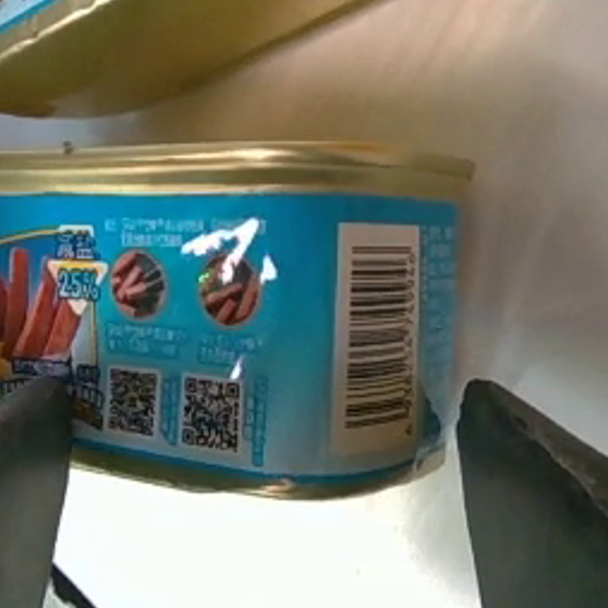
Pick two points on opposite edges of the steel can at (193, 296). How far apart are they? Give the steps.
Physical size ~ 4.9 cm
Edge pixels: (193, 147), (193, 487)
Apparent size = 487 - 147 = 340 px
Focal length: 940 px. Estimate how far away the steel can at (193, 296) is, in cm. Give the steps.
Distance = focal length * physical size / apparent size = 940 * 4.9 / 340 = 13.5 cm
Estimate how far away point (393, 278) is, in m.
0.134
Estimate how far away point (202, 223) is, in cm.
13.4
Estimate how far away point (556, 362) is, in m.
0.159
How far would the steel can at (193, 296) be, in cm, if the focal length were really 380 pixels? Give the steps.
Distance = focal length * physical size / apparent size = 380 * 4.9 / 340 = 5.5 cm
